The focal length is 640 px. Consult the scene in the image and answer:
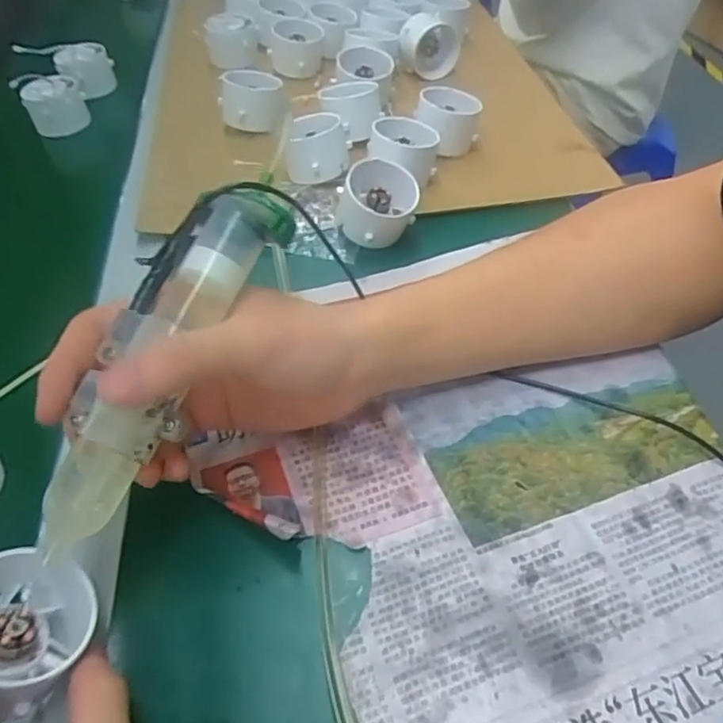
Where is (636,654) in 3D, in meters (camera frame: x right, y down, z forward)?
(0.111, 0.118, 0.256)

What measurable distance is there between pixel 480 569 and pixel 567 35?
88.0 cm

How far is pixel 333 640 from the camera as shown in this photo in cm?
26.4

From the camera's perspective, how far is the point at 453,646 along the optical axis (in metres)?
0.259

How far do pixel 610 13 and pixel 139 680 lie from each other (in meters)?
0.996

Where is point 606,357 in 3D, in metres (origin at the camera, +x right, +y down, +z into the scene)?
(0.140, -0.002, 0.363)

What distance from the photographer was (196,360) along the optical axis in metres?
0.242

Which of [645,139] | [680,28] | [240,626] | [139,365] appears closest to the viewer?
[139,365]

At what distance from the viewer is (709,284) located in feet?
1.129

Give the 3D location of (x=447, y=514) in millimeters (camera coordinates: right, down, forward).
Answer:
(41, 72, 301)

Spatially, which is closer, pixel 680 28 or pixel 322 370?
pixel 322 370

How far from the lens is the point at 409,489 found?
31.1 centimetres

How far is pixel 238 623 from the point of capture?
0.886 ft

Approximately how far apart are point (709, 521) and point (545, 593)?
88mm

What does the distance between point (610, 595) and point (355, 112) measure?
1.292 feet

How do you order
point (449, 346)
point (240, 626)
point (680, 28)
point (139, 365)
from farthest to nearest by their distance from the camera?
point (680, 28) → point (449, 346) → point (240, 626) → point (139, 365)

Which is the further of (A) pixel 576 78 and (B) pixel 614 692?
(A) pixel 576 78

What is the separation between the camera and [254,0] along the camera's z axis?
659 mm

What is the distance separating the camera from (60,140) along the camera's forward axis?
60.8cm

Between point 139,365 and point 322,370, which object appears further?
point 322,370

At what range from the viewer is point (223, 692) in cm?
25.2

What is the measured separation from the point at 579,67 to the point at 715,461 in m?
0.811

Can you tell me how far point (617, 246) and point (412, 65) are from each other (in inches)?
14.74
